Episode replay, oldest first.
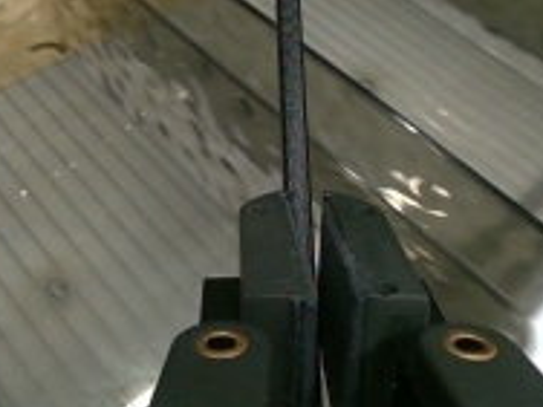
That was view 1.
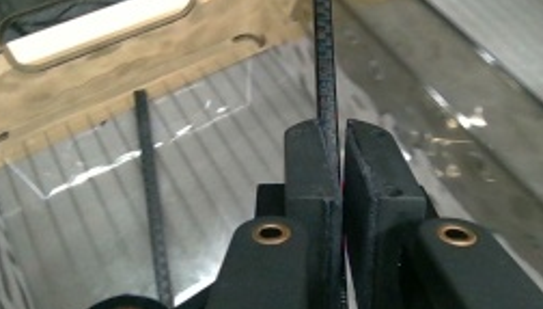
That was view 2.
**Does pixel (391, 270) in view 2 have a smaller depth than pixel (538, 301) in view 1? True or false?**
True

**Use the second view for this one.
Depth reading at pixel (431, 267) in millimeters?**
~66 mm

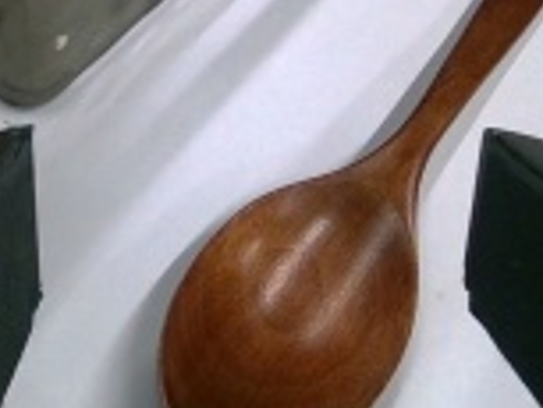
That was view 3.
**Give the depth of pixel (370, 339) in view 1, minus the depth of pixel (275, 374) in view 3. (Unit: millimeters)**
-60 mm

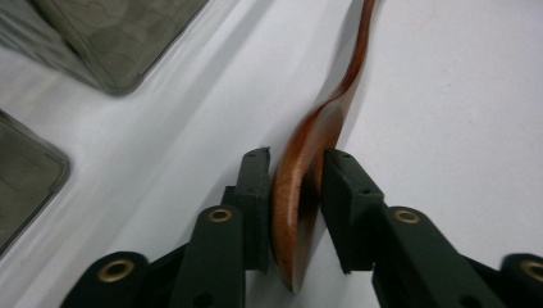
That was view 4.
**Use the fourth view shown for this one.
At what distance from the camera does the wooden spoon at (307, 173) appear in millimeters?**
~85 mm

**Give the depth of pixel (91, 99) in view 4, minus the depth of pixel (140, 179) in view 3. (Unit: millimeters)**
-43 mm

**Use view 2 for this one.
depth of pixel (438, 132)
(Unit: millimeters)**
~161 mm

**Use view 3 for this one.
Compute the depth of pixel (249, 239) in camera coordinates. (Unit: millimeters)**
~148 mm

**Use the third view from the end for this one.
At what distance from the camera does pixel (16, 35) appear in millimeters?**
~192 mm

